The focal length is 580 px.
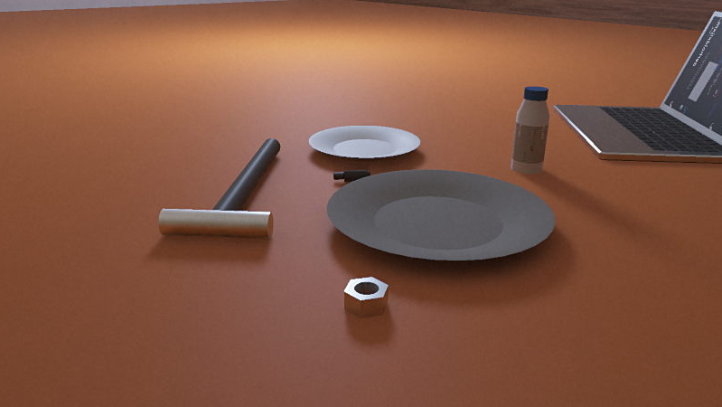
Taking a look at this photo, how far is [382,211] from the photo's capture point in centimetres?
64.3

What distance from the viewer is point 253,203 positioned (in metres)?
0.673

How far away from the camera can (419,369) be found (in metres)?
0.400

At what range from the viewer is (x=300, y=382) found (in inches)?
15.26

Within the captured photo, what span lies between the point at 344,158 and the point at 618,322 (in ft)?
1.507

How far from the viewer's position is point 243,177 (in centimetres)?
67.7

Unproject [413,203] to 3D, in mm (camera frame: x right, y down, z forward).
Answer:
(60, 1, 662)

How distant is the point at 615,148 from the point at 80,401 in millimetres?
750

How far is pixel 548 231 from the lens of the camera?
0.558 meters

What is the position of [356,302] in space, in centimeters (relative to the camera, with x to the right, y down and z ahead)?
(-0.4, 7.8, 45.5)

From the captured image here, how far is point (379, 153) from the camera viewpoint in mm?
835

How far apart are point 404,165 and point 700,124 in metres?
0.517

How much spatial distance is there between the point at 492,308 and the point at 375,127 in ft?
1.650

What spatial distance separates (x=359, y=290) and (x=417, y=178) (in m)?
0.263

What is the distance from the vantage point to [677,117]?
1009 millimetres

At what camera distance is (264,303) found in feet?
1.564

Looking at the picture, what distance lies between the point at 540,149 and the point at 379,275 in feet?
1.155

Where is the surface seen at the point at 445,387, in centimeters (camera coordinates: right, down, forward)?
(5.7, 12.3, 38.3)
